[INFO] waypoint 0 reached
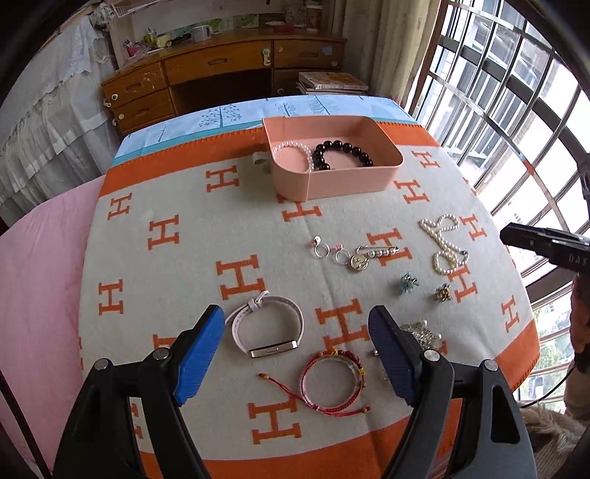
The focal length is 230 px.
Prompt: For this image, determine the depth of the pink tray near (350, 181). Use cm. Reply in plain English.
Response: Estimated at 26.0 cm.

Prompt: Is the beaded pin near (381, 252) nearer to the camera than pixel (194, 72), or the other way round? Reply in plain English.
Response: Going with the beaded pin near (381, 252).

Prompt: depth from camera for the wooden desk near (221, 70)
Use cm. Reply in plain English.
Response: Roughly 74.2 cm from the viewpoint.

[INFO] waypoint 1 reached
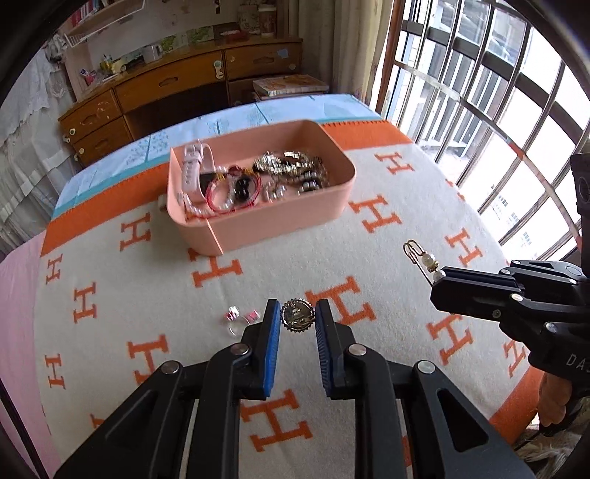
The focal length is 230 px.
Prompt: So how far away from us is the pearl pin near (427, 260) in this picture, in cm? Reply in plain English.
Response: It's about 11.0 cm away.

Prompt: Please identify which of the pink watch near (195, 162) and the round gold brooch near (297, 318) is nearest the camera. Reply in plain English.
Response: The round gold brooch is in front.

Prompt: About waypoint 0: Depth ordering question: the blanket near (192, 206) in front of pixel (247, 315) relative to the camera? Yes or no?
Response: No

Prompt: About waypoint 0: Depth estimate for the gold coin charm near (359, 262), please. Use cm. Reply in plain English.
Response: Close to 23.6 cm.

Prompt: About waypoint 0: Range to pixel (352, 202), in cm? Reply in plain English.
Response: 27.9 cm from the camera.

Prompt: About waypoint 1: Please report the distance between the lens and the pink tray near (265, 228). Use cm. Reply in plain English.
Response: Roughly 19.7 cm from the viewpoint.

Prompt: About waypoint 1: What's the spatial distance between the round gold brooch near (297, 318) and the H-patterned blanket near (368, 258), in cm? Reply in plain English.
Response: I'd say 10.9 cm.

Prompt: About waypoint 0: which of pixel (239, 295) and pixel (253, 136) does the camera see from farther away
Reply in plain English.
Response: Pixel (253, 136) is further.

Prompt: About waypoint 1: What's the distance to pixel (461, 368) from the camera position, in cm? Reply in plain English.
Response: I'd say 14.7 cm.

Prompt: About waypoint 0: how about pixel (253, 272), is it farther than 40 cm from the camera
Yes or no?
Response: No

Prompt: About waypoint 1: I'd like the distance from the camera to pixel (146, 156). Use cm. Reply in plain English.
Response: About 29.0 cm from the camera.

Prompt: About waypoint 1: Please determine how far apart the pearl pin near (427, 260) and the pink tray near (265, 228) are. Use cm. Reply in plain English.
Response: Roughly 13.4 cm.

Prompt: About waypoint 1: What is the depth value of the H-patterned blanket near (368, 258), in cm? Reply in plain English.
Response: Approximately 20.5 cm.

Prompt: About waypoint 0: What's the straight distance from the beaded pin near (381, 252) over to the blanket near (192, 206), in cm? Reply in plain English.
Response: Roughly 23.9 cm in a straight line.

